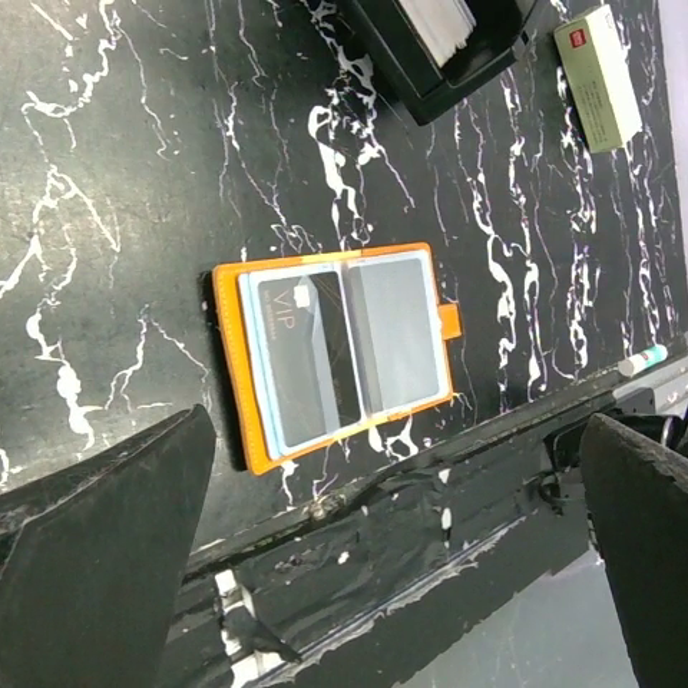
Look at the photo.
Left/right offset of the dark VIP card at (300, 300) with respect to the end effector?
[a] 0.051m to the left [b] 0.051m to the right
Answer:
a
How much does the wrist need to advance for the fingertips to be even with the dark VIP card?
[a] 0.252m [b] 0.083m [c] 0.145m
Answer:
c
